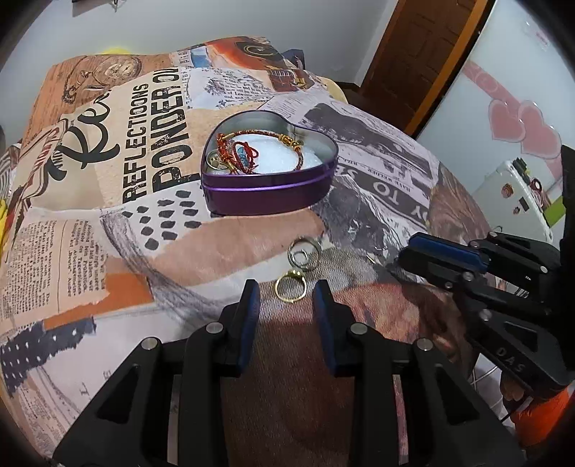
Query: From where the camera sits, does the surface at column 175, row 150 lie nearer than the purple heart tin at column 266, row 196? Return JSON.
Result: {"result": false}
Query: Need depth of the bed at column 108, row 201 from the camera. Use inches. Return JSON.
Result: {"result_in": 5.3}
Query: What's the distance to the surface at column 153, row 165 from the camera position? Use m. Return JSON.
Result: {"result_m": 0.167}
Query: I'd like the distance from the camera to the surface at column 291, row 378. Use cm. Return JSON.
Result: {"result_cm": 9.4}
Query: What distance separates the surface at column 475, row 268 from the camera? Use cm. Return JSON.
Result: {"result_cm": 9.4}
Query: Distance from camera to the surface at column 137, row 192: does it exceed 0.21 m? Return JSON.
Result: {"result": false}
